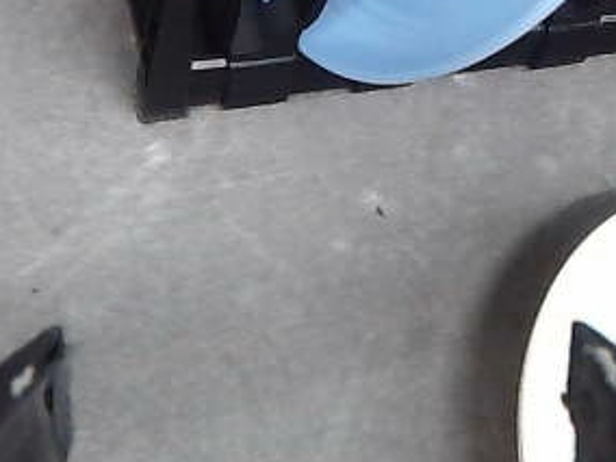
pixel [411, 18] camera range ... 0.320m
point-to-point distance pixel [541, 135]–pixel [265, 265] ... 0.124m
estimated depth of pixel [541, 135] ... 0.379m
camera-to-pixel [14, 126] distance ... 0.329m
pixel [239, 443] distance from lens ... 0.308m
real distance pixel [239, 443] to pixel [96, 328] ... 0.056m
